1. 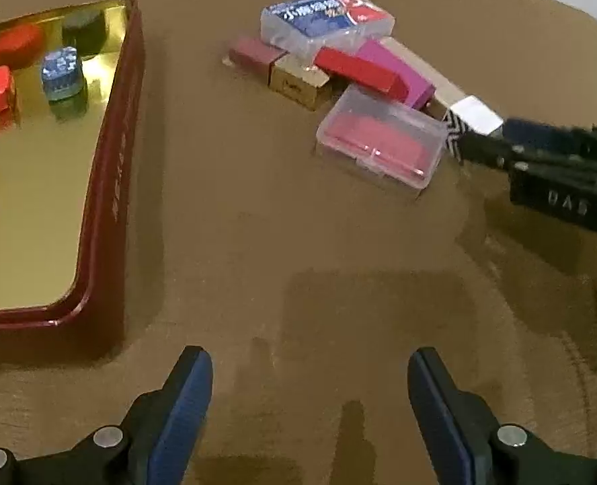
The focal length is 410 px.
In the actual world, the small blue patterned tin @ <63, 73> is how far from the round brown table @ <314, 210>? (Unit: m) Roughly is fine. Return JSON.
{"result_m": 0.21}
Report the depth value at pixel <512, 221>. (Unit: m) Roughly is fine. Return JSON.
{"result_m": 0.25}
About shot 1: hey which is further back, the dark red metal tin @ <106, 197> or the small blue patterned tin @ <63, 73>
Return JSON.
{"result": "small blue patterned tin"}
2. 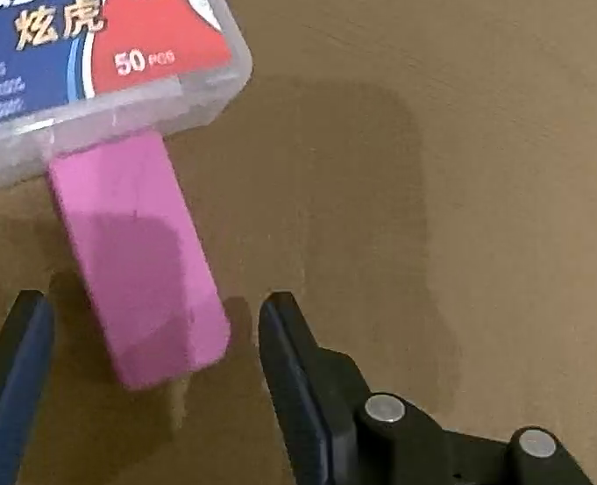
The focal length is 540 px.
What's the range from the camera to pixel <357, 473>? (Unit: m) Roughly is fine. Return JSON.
{"result_m": 0.08}
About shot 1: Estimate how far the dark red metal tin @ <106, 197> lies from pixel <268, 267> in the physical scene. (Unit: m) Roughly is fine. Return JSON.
{"result_m": 0.09}
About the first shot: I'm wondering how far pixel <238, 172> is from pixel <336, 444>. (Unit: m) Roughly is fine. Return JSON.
{"result_m": 0.16}
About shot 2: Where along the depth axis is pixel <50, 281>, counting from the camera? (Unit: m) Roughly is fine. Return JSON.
{"result_m": 0.14}
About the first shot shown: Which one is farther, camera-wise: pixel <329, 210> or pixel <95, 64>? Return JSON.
{"result": "pixel <95, 64>"}
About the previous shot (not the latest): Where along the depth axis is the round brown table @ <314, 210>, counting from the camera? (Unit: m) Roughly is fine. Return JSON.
{"result_m": 0.24}
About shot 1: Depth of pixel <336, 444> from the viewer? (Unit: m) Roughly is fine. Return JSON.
{"result_m": 0.17}
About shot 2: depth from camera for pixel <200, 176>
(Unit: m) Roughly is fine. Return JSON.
{"result_m": 0.16}
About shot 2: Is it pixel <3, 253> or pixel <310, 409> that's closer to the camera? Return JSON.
{"result": "pixel <310, 409>"}
